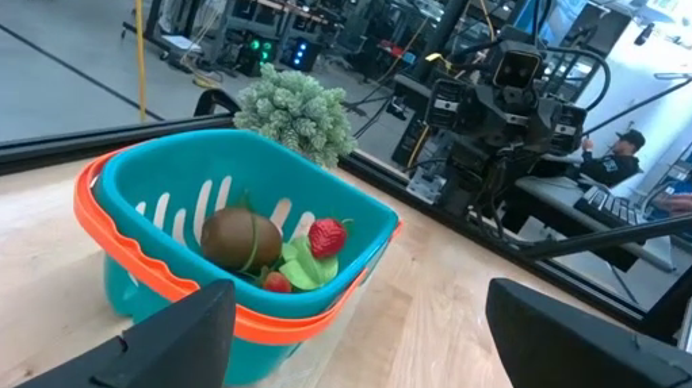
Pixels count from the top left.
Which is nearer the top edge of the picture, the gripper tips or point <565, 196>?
point <565, 196>
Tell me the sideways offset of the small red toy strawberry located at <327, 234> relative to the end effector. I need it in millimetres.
10 to the left
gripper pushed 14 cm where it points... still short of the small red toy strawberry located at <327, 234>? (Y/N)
Y
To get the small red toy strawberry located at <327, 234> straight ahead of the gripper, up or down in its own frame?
down
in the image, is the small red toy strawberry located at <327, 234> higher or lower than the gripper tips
higher
